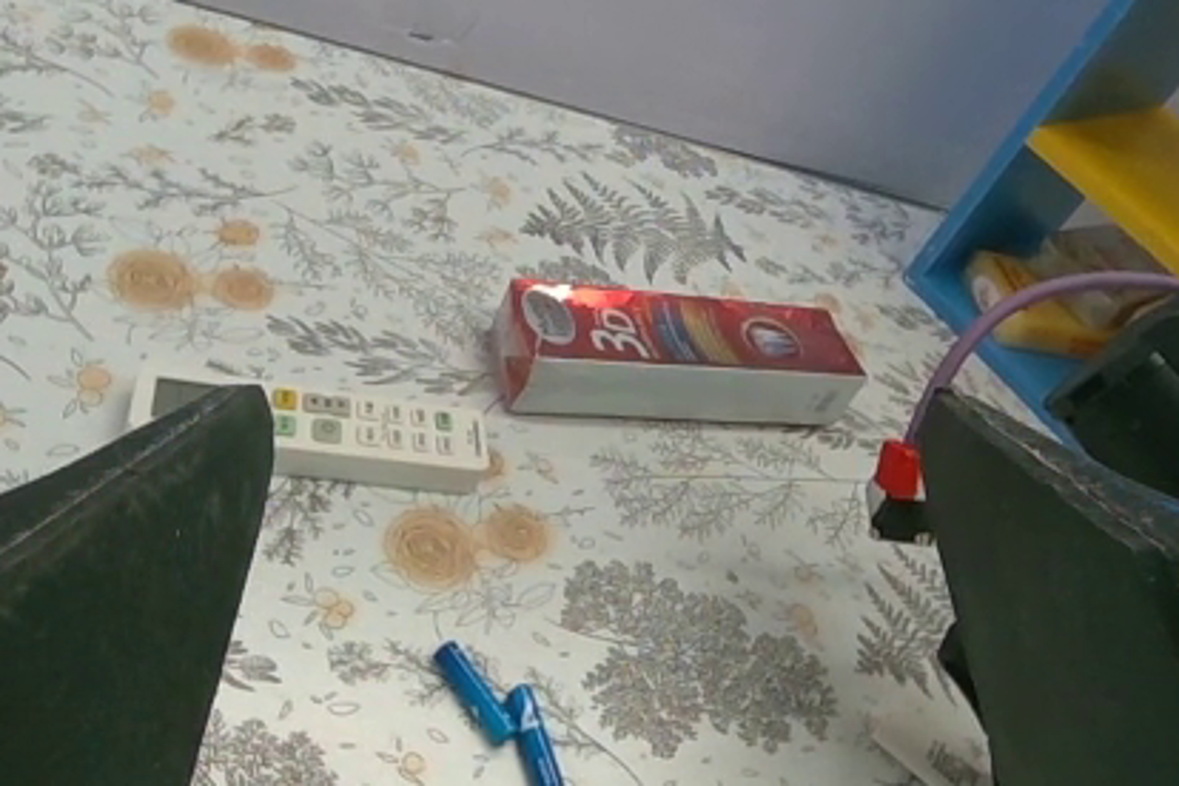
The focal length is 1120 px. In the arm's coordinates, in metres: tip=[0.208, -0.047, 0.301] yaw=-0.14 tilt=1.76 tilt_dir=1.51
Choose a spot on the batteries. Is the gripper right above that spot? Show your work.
Batteries: pixel (539, 744)
Going straight down, the gripper lands: below the picture
Gap right in the picture: about 0.092 m
Gap up in the picture: about 0.112 m
Picture right, in the arm's axes = (cos(yaw), sin(yaw)) = (cos(-0.14), sin(-0.14)) = (0.990, -0.140)
Picture up, in the arm's axes = (-sin(yaw), cos(yaw)) = (0.140, 0.990)
Move = gap right * picture right + gap up * picture up = 0.092 * (0.990, -0.140) + 0.112 * (0.140, 0.990) = (0.107, 0.098) m
New position = tip + move = (0.208, -0.047) + (0.107, 0.098) = (0.315, 0.051) m
Length of the move = sqrt(0.107^2 + 0.098^2) = 0.145 m
Lined up (within 0.02 m)? 0.145 >= 0.02, so no
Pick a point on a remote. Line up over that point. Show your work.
Remote: pixel (380, 437)
Going straight down, the gripper lands: below the picture
Gap right in the picture: about 0.008 m
Gap up in the picture: about 0.225 m
Picture right, in the arm's axes = (cos(yaw), sin(yaw)) = (cos(-0.14), sin(-0.14)) = (0.990, -0.140)
Picture up, in the arm's axes = (-sin(yaw), cos(yaw)) = (0.140, 0.990)
Move = gap right * picture right + gap up * picture up = 0.008 * (0.990, -0.140) + 0.225 * (0.140, 0.990) = (0.039, 0.222) m
New position = tip + move = (0.208, -0.047) + (0.039, 0.222) = (0.247, 0.175) m
Length of the move = sqrt(0.039^2 + 0.222^2) = 0.225 m
Lined up before the move (within 0.02 m)? 0.225 >= 0.02, so no
